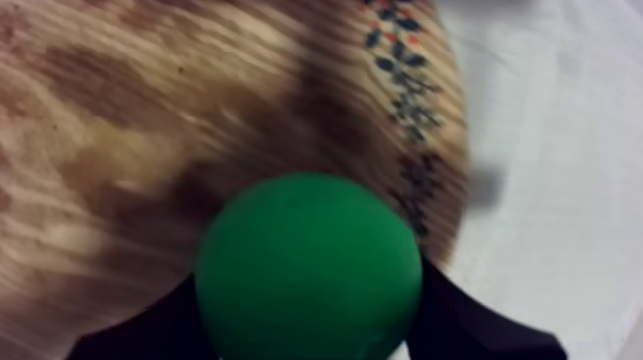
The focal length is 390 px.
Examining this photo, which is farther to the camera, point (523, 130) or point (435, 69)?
point (523, 130)

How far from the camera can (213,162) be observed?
0.457 feet

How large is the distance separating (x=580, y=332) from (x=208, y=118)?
0.899ft

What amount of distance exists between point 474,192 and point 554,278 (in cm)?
9.0

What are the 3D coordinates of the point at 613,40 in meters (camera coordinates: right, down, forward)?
(0.150, -0.072, 0.150)

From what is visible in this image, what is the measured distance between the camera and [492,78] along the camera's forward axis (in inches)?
5.80

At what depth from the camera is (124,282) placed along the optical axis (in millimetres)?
148

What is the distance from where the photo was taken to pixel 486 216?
169 millimetres

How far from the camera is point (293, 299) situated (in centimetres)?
8.9

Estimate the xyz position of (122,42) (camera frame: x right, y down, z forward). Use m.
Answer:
(-0.071, -0.048, 0.119)

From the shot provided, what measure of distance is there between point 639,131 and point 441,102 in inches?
5.73

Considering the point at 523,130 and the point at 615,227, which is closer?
the point at 523,130

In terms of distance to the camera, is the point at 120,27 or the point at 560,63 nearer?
the point at 120,27

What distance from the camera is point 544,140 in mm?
161

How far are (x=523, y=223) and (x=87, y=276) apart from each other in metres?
0.205

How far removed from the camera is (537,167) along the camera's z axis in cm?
16.5

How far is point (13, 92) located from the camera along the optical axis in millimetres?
115

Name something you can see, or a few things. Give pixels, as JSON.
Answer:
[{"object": "pear", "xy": [310, 266]}]
